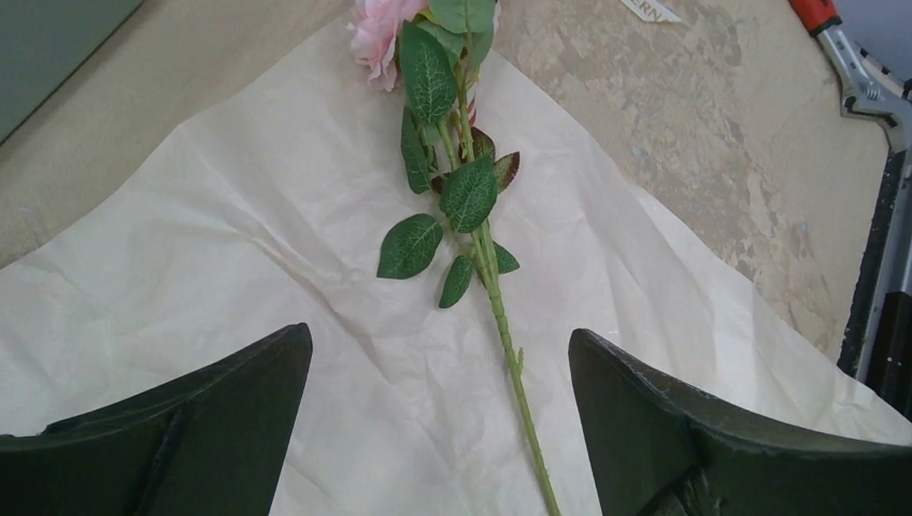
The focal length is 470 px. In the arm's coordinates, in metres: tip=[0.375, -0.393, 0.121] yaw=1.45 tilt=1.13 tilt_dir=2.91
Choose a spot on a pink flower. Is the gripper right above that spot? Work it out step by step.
Pink flower: at (381, 48)
Going straight down, the gripper lands at: (399, 358)
Error right in the image ≈ -0.022 m
Error up in the image ≈ 0.157 m
Image right, in the arm's axes = (cos(yaw), sin(yaw)) = (cos(1.45), sin(1.45)) = (0.121, 0.993)
Image up, in the arm's axes = (-sin(yaw), cos(yaw)) = (-0.993, 0.121)
Move = error right × image right + error up × image up = -0.022 × (0.121, 0.993) + 0.157 × (-0.993, 0.121) = (-0.159, -0.003) m
Goal = tip + move = (0.375, -0.393) + (-0.159, -0.003) = (0.216, -0.396) m
Distance to move = √((-0.159)² + (-0.003)²) = 0.159 m
Lined up (within 0.02 m)? 0.159 ≥ 0.02, so no
